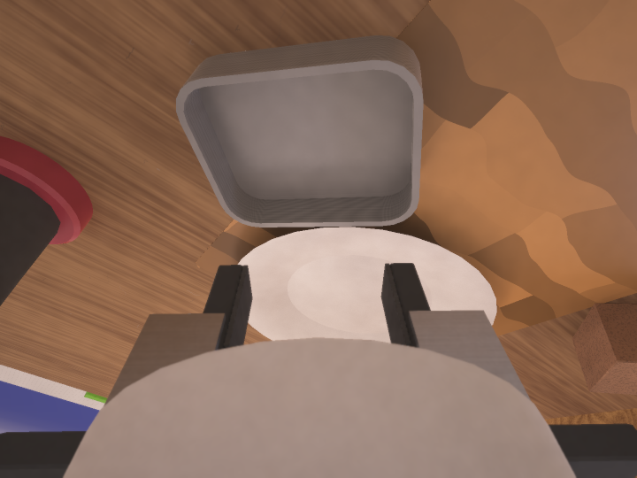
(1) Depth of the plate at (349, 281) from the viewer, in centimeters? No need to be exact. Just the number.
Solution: 30
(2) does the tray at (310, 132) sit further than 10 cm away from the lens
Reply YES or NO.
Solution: YES.
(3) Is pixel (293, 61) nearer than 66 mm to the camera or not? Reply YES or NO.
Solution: NO.
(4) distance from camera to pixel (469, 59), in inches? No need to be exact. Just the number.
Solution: 7
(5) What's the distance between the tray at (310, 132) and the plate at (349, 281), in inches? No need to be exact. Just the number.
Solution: 5
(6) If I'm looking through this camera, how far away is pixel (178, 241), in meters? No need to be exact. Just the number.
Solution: 0.30
